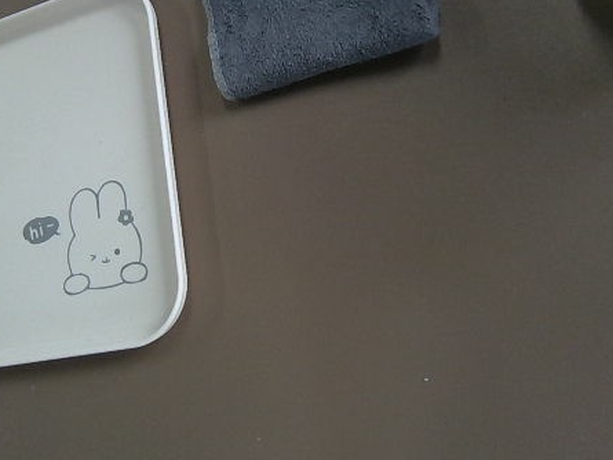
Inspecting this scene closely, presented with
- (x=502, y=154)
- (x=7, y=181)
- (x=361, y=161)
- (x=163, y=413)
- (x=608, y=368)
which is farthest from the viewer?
(x=7, y=181)

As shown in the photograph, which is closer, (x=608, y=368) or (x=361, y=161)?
(x=608, y=368)

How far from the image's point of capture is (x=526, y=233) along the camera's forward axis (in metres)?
0.299

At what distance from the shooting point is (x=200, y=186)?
362 millimetres

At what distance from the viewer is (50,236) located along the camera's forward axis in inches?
15.56

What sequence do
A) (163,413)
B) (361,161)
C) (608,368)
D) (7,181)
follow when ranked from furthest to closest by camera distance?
(7,181) → (163,413) → (361,161) → (608,368)

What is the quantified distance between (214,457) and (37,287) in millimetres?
154

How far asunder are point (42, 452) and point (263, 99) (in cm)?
24.9

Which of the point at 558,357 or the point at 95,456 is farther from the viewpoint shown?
the point at 95,456

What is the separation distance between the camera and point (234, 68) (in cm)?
34.6

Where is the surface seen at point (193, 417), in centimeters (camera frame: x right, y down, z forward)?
(-6.2, 10.2, 35.3)

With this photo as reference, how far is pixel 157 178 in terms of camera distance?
0.371 meters

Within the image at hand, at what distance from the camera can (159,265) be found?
36.6 cm

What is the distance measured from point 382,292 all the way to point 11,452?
0.832 feet

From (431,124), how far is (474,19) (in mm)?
56

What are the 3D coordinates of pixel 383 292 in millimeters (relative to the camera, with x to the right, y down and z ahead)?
(38, 31, 321)

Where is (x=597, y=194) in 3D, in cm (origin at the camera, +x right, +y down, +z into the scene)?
(13.1, -1.6, 29.0)

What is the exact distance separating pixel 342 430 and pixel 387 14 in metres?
0.209

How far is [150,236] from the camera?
1.214 feet

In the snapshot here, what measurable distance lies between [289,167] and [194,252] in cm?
7.3

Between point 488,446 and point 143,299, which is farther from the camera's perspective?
point 143,299

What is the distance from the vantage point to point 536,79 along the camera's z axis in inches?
11.90

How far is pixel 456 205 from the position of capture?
311mm
